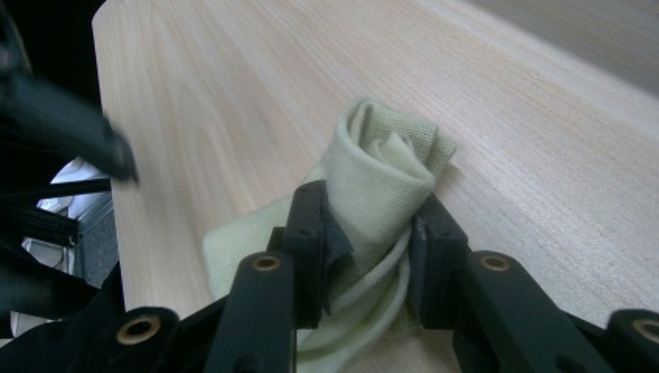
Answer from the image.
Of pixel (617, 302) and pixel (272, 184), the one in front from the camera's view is pixel (617, 302).
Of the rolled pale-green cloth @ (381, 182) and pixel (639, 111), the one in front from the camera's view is the rolled pale-green cloth @ (381, 182).
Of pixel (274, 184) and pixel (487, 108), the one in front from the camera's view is pixel (487, 108).
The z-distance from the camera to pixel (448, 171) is four inches.
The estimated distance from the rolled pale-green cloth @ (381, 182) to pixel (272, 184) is three inches.
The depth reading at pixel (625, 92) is four inches.
